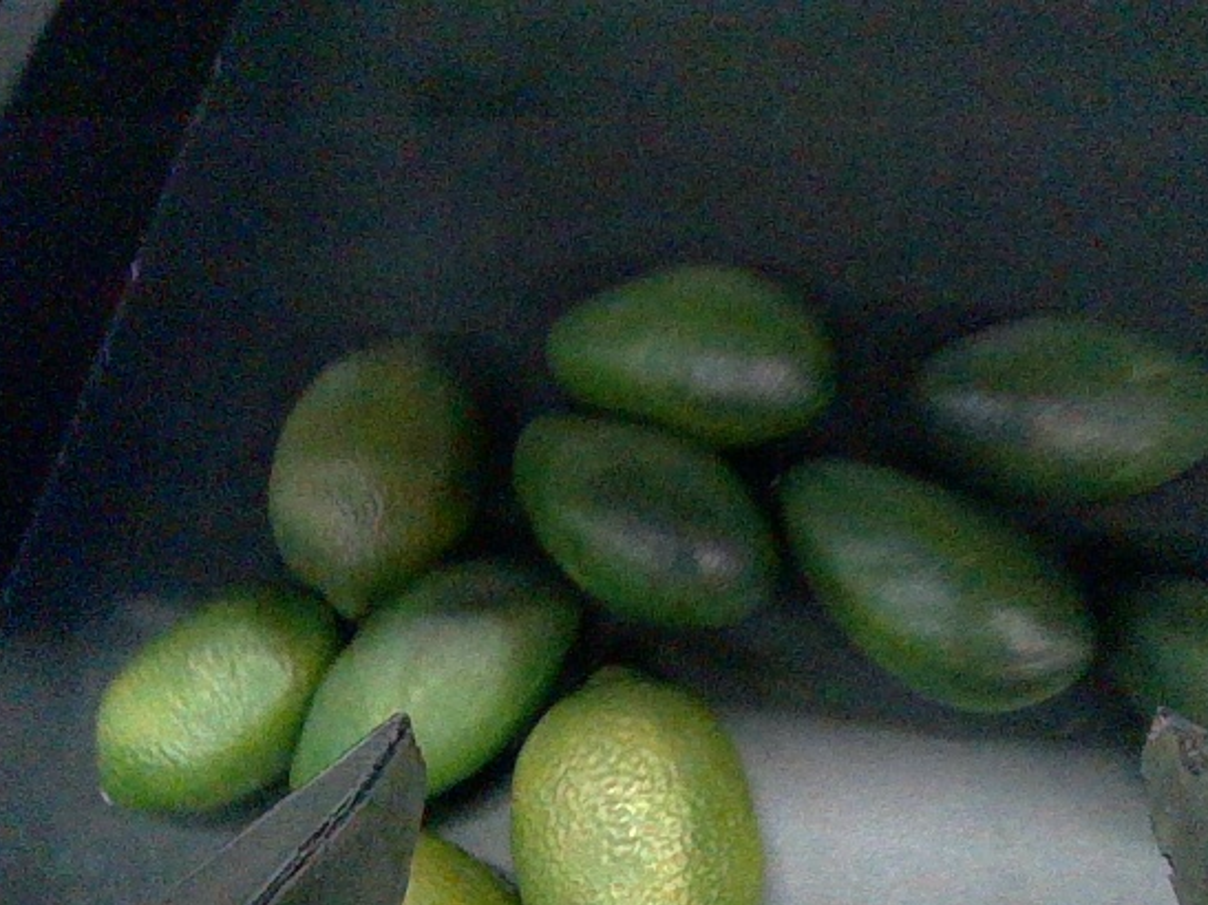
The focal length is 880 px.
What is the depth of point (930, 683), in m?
0.228
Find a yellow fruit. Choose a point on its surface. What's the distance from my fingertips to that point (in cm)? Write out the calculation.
Where the fingertips would meet: at (761, 738), depth ≈ 10.0 cm
Yellow fruit: at (639, 861), depth ≈ 20.2 cm
Ahead = object depth − fingertip depth = 20.2 − 10.0 = 10.2 cm
Right of the fingertips ≈ -2.0 cm
Down from the fingertips ≈ 5.1 cm
Total distance = √(ahead² + right² + down²) = √(10.2² + (-2.0)² + 5.1²) = 11.6 cm
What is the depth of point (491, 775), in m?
0.262
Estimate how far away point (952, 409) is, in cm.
25.3
